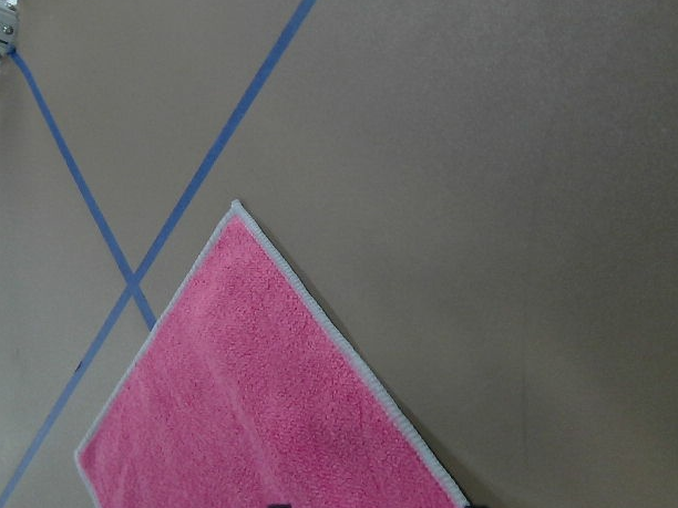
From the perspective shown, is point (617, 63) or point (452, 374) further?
point (452, 374)

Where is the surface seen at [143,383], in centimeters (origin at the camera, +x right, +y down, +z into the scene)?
(-13.2, 8.8, 34.5)

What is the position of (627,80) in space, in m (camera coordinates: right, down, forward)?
(0.106, -0.064, 0.188)

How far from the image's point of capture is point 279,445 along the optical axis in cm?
26.2

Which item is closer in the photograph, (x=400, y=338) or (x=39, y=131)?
(x=400, y=338)

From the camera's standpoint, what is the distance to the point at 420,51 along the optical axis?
0.24 m

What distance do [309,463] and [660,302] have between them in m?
0.17

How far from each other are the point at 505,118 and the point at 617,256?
0.234 feet

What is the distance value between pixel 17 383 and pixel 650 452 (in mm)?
503

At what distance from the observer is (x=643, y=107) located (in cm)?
18.4

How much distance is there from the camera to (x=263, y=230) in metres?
0.29

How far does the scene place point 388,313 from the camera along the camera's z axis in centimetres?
23.9

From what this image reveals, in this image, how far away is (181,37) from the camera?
1.187ft

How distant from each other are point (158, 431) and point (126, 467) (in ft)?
0.15

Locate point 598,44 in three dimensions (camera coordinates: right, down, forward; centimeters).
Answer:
(9.9, -8.0, 19.5)

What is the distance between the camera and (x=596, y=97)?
0.19 meters

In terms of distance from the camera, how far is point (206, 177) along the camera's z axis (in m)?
0.33

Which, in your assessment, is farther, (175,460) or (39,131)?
(39,131)

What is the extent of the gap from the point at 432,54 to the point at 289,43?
0.10 m

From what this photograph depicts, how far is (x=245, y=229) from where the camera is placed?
30.0cm

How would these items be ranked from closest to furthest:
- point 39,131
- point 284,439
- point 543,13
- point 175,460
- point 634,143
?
point 634,143
point 543,13
point 284,439
point 175,460
point 39,131

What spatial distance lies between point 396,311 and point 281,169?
108 millimetres

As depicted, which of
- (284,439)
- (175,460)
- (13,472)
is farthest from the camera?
(13,472)
